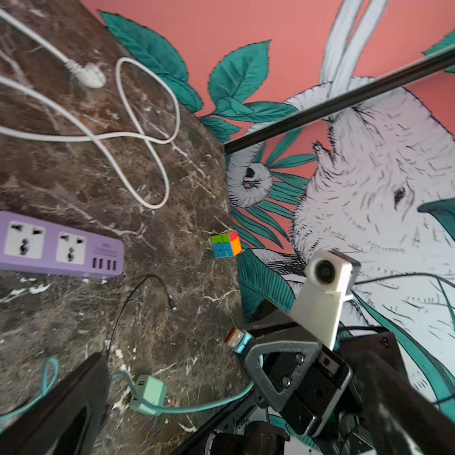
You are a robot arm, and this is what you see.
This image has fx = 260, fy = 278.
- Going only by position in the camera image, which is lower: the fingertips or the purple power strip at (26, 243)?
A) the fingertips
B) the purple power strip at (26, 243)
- A
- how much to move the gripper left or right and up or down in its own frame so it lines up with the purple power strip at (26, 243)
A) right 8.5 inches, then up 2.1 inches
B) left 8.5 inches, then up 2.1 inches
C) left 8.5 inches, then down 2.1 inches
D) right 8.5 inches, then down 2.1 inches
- C
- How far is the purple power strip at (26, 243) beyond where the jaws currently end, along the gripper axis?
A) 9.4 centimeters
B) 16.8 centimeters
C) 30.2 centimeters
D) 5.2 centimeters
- B
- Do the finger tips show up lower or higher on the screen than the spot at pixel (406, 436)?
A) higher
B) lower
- A
